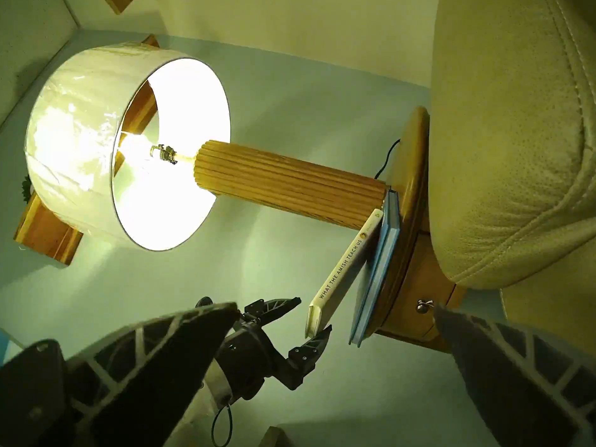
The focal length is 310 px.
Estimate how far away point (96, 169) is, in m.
0.49
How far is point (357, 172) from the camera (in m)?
1.12
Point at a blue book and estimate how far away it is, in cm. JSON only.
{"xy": [376, 269], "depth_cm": 40.9}
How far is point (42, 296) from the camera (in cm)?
89.5
